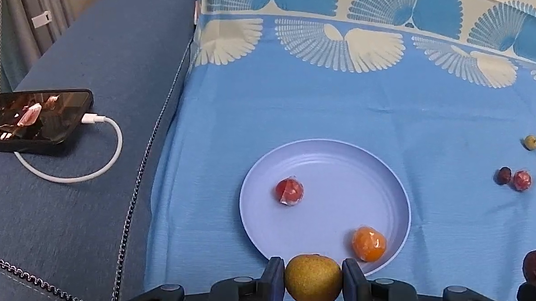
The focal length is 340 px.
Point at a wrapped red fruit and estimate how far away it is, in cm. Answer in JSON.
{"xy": [289, 191], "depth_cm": 38.7}
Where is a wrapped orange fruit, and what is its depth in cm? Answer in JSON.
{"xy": [368, 242], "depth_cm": 35.2}
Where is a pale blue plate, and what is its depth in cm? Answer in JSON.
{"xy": [325, 163], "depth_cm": 43.9}
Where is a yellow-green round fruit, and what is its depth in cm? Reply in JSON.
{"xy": [313, 280], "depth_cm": 13.4}
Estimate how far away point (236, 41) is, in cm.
61.7
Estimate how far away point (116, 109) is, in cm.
31.0
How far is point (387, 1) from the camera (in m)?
0.632
